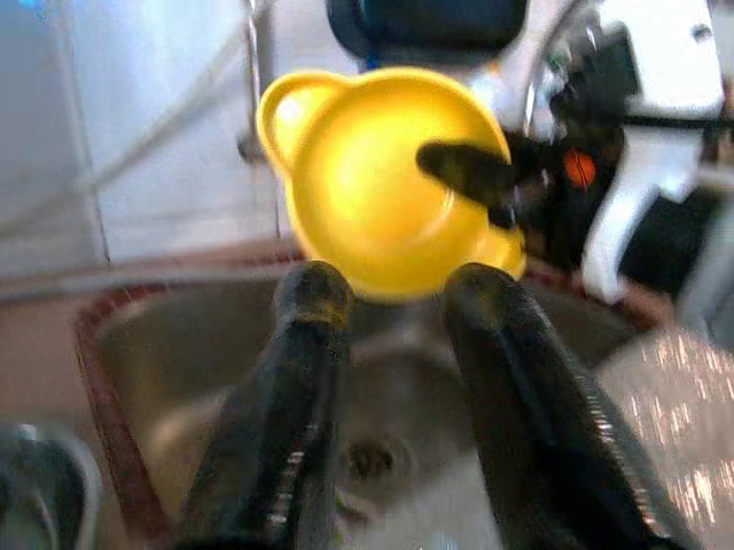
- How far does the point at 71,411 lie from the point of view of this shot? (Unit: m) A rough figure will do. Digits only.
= 0.25
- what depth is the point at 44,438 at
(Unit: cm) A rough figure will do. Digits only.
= 21
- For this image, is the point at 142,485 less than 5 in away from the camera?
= No.
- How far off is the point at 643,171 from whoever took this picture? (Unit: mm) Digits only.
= 168
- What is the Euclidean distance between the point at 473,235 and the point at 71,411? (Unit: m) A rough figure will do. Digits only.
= 0.24
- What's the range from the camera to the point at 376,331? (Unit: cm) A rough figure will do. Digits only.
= 57
